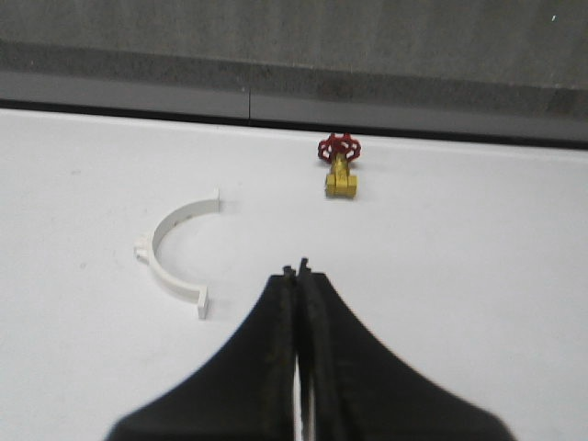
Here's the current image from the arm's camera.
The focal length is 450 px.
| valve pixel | (340, 166) |
